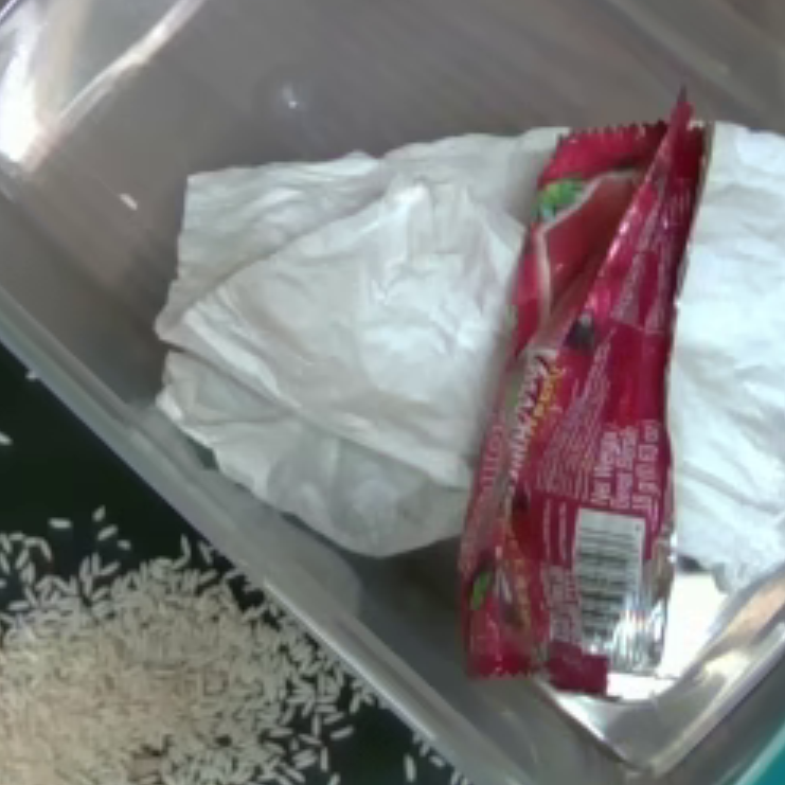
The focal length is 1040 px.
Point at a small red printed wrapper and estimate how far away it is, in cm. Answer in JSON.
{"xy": [564, 567], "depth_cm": 23.8}
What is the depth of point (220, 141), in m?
0.307
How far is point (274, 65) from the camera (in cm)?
30.8
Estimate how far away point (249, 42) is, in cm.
30.9
